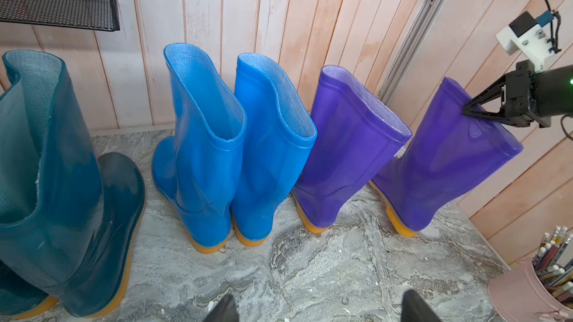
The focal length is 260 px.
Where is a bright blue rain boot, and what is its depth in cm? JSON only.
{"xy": [281, 129], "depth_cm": 28.6}
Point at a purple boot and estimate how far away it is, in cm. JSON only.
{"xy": [459, 148], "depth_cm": 43.7}
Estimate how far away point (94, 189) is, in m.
0.26
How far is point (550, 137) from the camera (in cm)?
58.0
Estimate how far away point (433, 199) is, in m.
0.50
